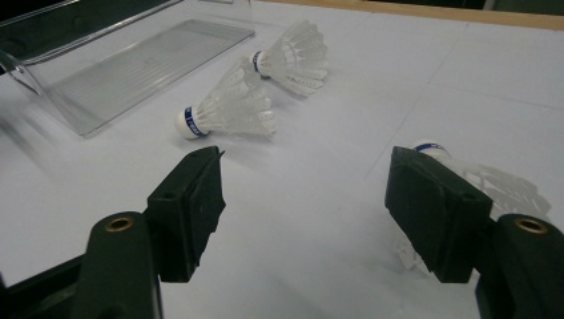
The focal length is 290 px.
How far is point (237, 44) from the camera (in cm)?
37.7
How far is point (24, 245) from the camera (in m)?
0.189
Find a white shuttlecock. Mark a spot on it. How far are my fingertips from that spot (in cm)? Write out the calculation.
Where the fingertips would meet: pixel (304, 181), depth ≈ 11.2 cm
White shuttlecock: pixel (293, 63), depth ≈ 27.5 cm
Ahead = object depth − fingertip depth = 27.5 − 11.2 = 16.3 cm
Right of the fingertips ≈ 0.3 cm
Down from the fingertips ≈ -10.1 cm
Distance = √(ahead² + right² + down²) = √(16.3² + 0.3² + (-10.1)²) = 19.2 cm
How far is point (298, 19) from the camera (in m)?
0.416
